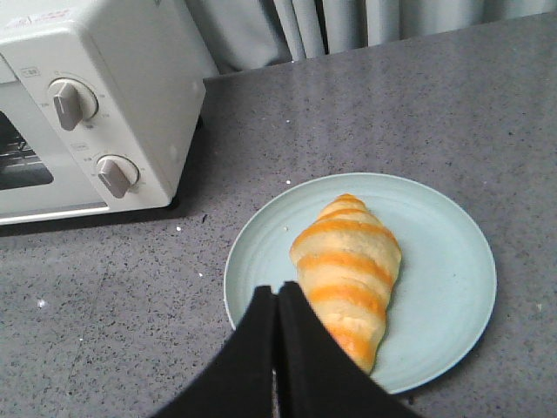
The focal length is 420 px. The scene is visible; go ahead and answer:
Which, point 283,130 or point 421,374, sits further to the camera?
point 283,130

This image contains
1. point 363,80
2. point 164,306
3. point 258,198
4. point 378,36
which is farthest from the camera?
point 378,36

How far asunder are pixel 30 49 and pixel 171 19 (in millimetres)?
183

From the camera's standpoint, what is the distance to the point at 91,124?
34.1 centimetres

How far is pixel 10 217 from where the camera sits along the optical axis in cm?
43.4

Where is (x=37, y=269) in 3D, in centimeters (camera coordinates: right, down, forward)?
(-23.9, 6.8, 42.1)

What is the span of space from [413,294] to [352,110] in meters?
0.258

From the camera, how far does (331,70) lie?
0.582m

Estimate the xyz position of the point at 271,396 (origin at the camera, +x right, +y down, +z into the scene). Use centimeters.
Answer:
(-0.2, 3.0, 6.6)

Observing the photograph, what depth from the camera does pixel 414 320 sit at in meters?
0.304

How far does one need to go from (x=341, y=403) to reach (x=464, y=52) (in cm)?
57.2

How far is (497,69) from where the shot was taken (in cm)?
50.3

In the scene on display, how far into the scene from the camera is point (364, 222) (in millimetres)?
324

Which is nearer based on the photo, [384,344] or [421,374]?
[421,374]

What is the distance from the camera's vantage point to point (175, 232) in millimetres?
420

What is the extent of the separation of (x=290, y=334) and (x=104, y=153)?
1.059 feet

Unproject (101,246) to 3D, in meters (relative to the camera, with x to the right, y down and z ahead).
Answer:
(-0.180, 0.046, 0.427)

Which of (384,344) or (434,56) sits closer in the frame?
(384,344)

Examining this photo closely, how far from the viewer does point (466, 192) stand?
1.249 feet

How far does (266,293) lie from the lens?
0.104 metres

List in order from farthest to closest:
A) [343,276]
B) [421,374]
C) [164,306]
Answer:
1. [164,306]
2. [343,276]
3. [421,374]

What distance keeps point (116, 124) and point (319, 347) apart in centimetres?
30.6

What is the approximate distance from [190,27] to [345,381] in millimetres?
634
